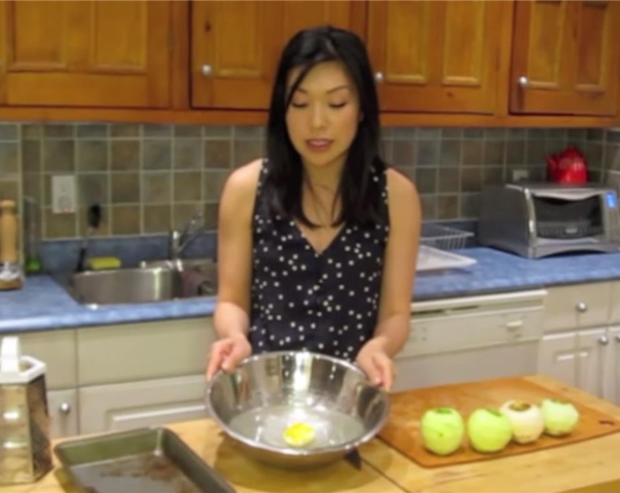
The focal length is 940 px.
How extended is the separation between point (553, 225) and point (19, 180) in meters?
1.78

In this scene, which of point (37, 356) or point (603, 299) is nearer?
point (37, 356)

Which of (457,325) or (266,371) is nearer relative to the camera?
(266,371)

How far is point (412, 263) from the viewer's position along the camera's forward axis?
1917 millimetres

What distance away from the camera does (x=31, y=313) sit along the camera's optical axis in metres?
2.33

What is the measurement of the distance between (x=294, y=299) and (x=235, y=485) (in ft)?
1.92

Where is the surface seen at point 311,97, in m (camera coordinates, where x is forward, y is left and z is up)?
(1.74, 0.00, 0.28)

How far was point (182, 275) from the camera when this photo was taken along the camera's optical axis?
2.91m

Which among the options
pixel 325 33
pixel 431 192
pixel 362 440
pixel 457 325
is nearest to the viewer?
pixel 362 440

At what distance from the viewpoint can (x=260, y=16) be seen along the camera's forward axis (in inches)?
105

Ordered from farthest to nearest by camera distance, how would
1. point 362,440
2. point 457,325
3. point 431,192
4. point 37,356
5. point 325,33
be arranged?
point 431,192, point 457,325, point 37,356, point 325,33, point 362,440

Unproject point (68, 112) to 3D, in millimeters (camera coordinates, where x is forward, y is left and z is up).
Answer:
(2488, 636, 355)

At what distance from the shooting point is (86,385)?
93.4 inches

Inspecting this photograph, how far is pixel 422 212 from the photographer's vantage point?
3.41 metres

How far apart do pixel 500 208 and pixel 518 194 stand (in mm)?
126

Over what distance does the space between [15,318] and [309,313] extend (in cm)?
81

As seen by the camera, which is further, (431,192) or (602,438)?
(431,192)

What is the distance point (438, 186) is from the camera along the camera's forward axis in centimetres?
345

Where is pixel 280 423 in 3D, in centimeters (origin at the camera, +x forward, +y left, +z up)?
(154, 5, -29)

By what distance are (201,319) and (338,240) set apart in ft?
2.26

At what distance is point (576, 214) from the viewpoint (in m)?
3.33

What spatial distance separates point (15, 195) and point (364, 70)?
1.31 metres

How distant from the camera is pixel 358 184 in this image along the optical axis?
188 centimetres
